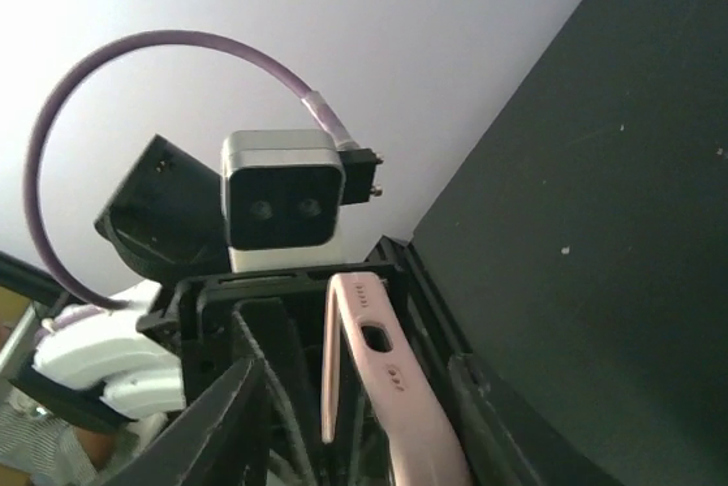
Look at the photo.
> Looking at the image, is the pink case at (x=430, y=471) situated on the gripper's left or right?
1. right 2. left
1.
